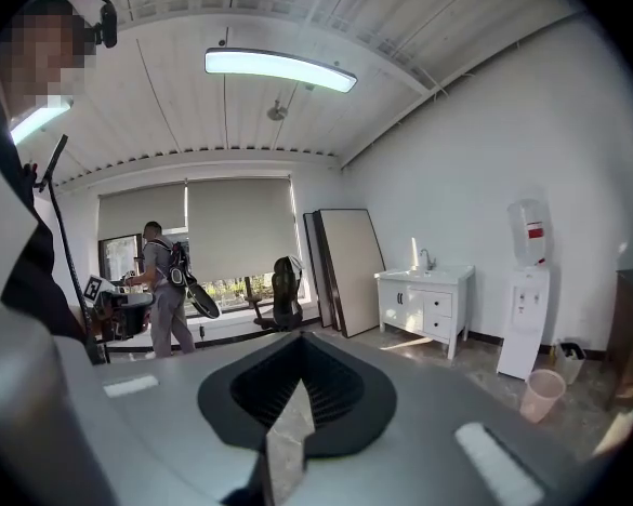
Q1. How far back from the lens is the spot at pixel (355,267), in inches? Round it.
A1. 92 in

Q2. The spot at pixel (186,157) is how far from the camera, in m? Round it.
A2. 1.83 m

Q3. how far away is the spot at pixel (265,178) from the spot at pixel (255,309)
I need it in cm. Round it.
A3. 215 cm

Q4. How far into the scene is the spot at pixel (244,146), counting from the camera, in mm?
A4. 2145 mm

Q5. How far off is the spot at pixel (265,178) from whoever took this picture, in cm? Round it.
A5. 263 cm

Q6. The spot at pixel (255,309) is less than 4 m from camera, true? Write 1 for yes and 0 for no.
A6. 1

